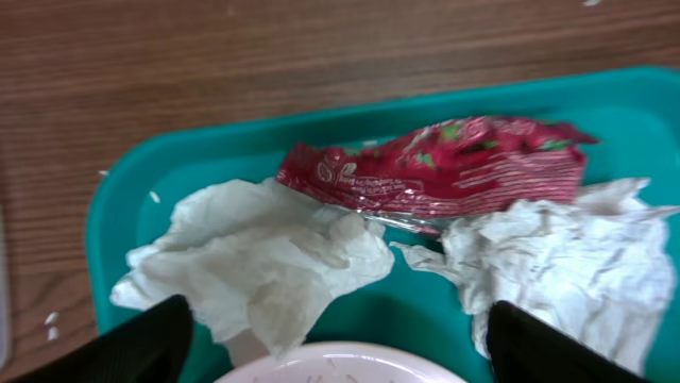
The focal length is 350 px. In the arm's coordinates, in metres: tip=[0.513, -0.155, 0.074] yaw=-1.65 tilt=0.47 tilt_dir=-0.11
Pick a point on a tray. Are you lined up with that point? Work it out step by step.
Tray: at (402, 314)
Where the gripper would land: (336, 275)
Gap right in the picture ≈ 0.033 m
Gap up in the picture ≈ -0.025 m
Picture right, in the arm's axes = (cos(yaw), sin(yaw)) = (cos(-1.65), sin(-1.65)) = (-0.079, -0.997)
Picture up, in the arm's axes = (-sin(yaw), cos(yaw)) = (0.997, -0.079)
Move = gap right · picture right + gap up · picture up = 0.033 · (-0.079, -0.997) + (-0.025) · (0.997, -0.079) = (-0.028, -0.031) m
New position = tip + move = (0.513, -0.155) + (-0.028, -0.031) = (0.485, -0.186) m
Length of the move = √((-0.028)² + (-0.031)²) = 0.042 m
Lined up (within 0.02 m)? 0.042 ≥ 0.02, so no
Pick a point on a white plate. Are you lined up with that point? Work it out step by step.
White plate: at (334, 362)
Where the gripper would land: (336, 275)
Gap right in the picture ≈ 0.000 m
Gap up in the picture ≈ -0.046 m
Picture right, in the arm's axes = (cos(yaw), sin(yaw)) = (cos(-1.65), sin(-1.65)) = (-0.079, -0.997)
Picture up, in the arm's axes = (-sin(yaw), cos(yaw)) = (0.997, -0.079)
Move = gap right · picture right + gap up · picture up = 0.000 · (-0.079, -0.997) + (-0.046) · (0.997, -0.079) = (-0.046, 0.004) m
New position = tip + move = (0.513, -0.155) + (-0.046, 0.004) = (0.467, -0.151) m
Length of the move = √((-0.046)² + 0.004²) = 0.046 m
Lined up (within 0.02 m)? 0.046 ≥ 0.02, so no
